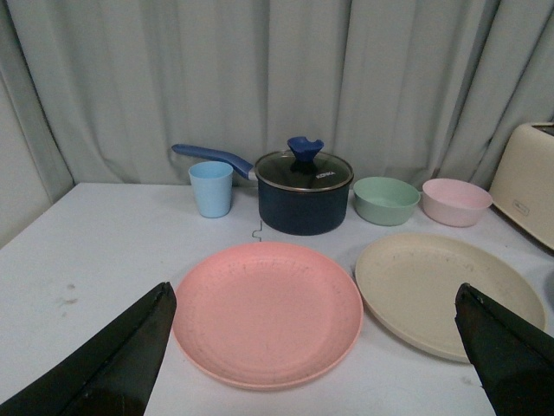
Query: From the tips of the fingers, how far forward along the approach axis is the beige plate located at (x=441, y=289)? No need to be exact. Reply in plain English.
Result: About 271 mm.
Query: Does reaching the pink plate located at (x=267, y=310) mean moving the hand left or right? Reply in plain English.
Result: Left, judging by the image.
Query: How far forward is the pink plate located at (x=267, y=310), measured from the fingertips along where the gripper points? No need to be exact. Reply in plain English.
Result: Still 236 mm.
Query: Give the lateral move that would center the gripper on the beige plate located at (x=441, y=289). No need to be exact. Reply in plain English.
Result: Maybe 213 mm right.
